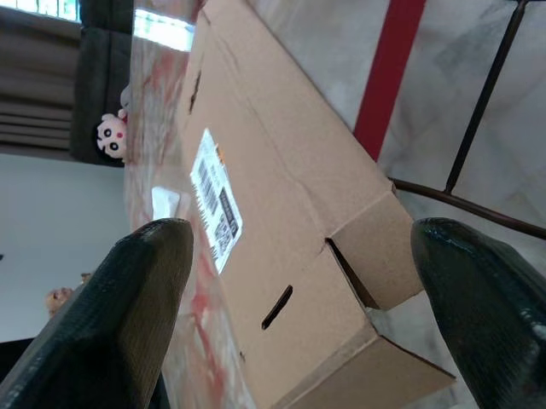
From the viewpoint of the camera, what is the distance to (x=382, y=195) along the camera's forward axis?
0.106 metres

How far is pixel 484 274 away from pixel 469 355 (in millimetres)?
20

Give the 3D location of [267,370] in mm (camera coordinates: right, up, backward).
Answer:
(-3, -70, -146)

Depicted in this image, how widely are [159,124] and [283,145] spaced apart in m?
0.360

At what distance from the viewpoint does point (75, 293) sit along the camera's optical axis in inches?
2.47

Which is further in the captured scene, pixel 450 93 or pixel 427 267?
pixel 450 93

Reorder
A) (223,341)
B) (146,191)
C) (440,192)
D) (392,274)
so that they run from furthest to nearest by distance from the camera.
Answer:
(440,192) > (146,191) > (223,341) > (392,274)

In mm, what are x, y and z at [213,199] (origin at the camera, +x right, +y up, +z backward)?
(-40, 3, -230)

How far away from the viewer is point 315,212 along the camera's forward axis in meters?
0.128

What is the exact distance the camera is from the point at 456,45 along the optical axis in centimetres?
84.3

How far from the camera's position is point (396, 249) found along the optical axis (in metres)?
0.106

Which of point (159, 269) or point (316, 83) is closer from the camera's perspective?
point (159, 269)

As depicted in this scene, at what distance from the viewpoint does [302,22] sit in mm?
165

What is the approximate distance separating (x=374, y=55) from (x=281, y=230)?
7.8cm

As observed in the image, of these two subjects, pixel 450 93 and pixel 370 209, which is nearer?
pixel 370 209

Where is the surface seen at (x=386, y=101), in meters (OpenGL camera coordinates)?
(0.045, 0.041, -0.138)

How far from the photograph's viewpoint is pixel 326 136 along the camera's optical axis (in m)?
0.138

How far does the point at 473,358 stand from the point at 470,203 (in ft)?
2.671

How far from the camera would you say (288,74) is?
0.546ft

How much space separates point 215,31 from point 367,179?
19.2 cm

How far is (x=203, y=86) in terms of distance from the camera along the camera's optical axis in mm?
260

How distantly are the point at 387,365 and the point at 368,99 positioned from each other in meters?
0.095

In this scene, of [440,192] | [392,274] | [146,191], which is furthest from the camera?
[440,192]
